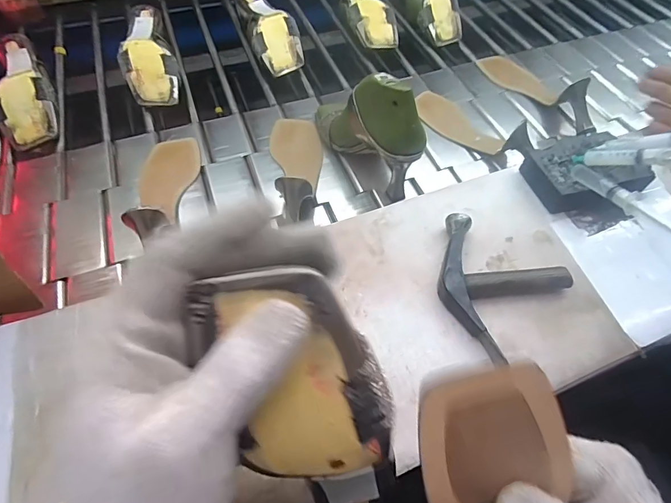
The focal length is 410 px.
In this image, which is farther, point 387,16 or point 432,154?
point 387,16

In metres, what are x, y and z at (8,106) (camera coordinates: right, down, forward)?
(-0.450, -0.201, 0.593)

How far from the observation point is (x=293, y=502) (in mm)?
324

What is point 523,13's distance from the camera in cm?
88.5

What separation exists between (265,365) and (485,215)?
388 mm

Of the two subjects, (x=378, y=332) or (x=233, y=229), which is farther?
(x=378, y=332)

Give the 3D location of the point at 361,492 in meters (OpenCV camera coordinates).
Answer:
(0.017, 0.157, 0.271)

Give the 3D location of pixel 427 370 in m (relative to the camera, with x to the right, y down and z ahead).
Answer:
(0.085, 0.110, 0.378)

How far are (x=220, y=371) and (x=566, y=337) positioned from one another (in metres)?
0.358

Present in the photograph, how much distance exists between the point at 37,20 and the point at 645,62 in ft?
3.782

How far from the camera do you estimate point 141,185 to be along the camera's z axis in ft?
1.870

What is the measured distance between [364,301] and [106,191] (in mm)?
393

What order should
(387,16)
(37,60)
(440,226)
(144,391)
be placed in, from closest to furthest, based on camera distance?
(144,391)
(440,226)
(37,60)
(387,16)

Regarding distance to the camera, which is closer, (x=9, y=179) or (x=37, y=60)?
(x=9, y=179)

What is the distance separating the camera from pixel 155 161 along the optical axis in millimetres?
594

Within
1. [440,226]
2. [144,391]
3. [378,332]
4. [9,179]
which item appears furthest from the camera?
[9,179]

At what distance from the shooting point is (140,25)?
0.694 metres

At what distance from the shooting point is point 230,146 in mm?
616

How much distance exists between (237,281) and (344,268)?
0.257 m

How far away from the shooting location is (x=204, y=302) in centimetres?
17.7

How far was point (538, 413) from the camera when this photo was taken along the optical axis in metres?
0.195

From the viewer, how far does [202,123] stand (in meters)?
0.644

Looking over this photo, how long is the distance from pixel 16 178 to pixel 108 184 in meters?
0.140
